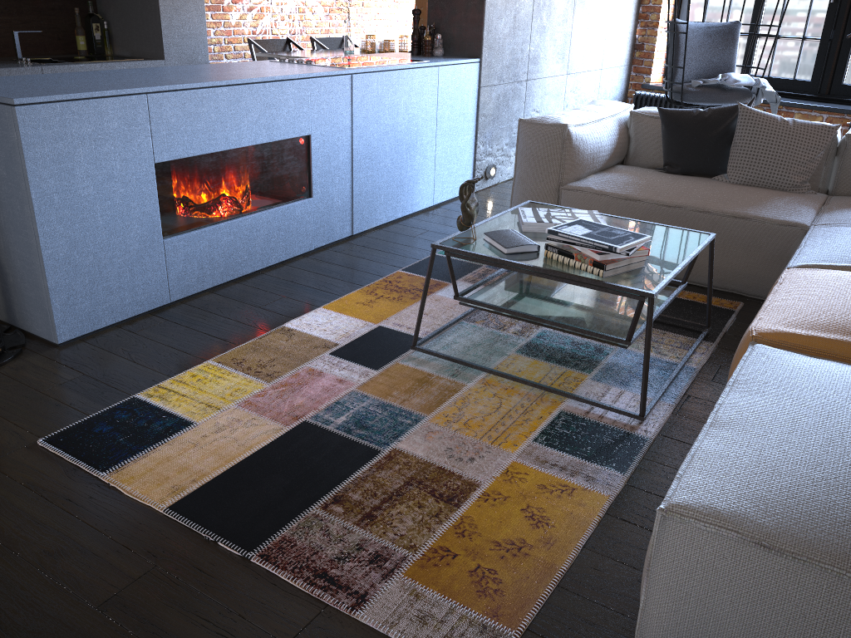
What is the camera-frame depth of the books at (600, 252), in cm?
234.3
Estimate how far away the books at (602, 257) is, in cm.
235.6
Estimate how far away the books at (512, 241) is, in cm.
249.4
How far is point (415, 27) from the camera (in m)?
4.528
